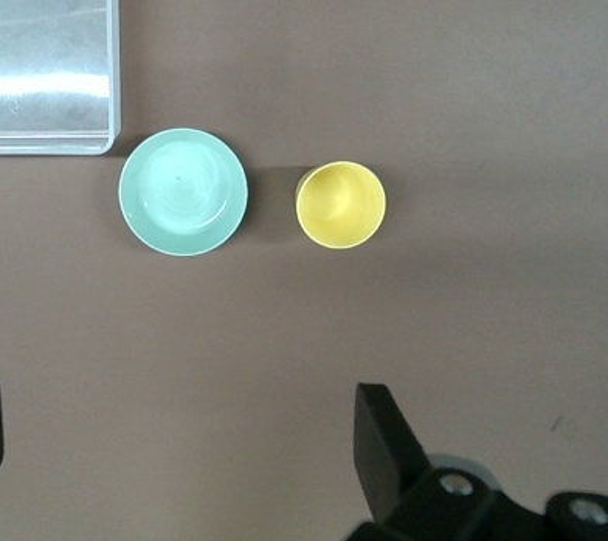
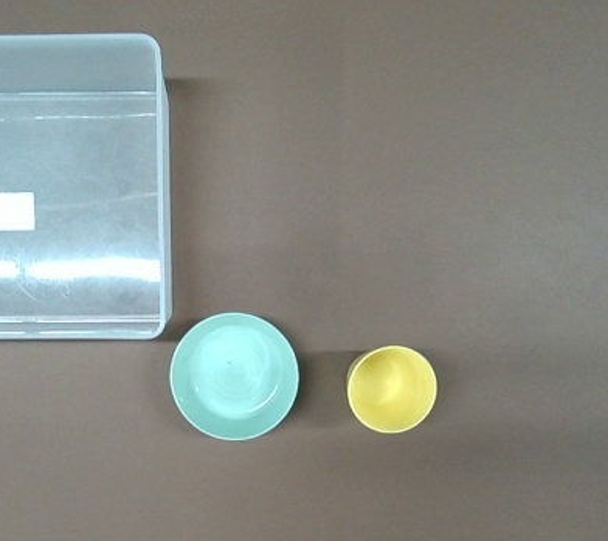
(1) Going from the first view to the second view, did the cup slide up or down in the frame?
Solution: down
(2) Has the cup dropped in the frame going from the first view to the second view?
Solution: yes
